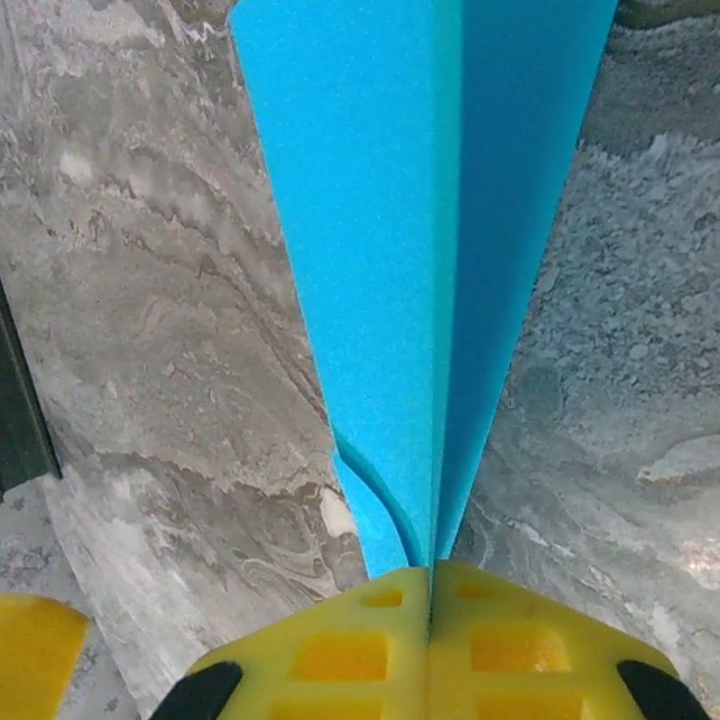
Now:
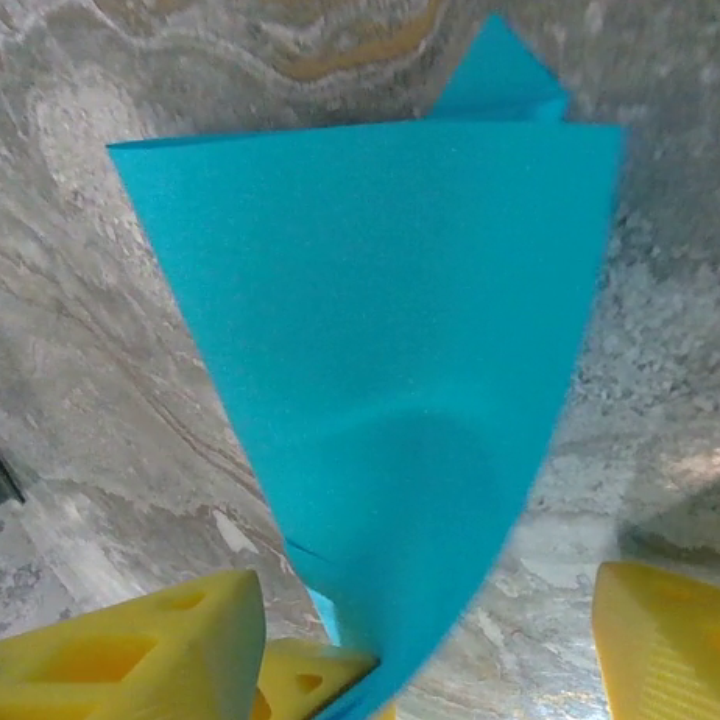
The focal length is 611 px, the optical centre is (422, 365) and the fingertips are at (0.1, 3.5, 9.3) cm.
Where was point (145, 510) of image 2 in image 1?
[226, 488]
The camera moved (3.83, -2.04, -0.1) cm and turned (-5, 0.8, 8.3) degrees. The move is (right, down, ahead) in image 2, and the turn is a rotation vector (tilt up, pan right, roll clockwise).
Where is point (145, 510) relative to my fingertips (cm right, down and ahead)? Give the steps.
Same point in image 1: (226, 488)
Lens distortion: small
With the camera's turn undone = (226, 488) rotated by (5, -0.8, -8.3) degrees = (236, 461)
Disparity in x = 236 - 145 = 91 px
Pixels from centre = 236 - 422 = -186 px
Depth = (focal length * move right - pixels from centre * move ahead) / disparity = (611 * 3.83 - (-186) * (-0.1)) / 91 = (2340.13 - 18.6) / 91 = 2321.53 / 91 = 25.5 cm
Right of the camera = (x - centre x) * depth / focal length = (145 - 422) * 25.5 / 611 = -11.6 cm
Down from the camera = (y - centre y) * depth / focal length = (510 - 365) * 25.5 / 611 = 6.1 cm
Offset = (right, down, depth) - fingertips = (-11.6, 6.1, 25.5) - (0.1, 3.5, 9.3) = (-11.7, 2.6, 16.2) cm
Between the fingers? no
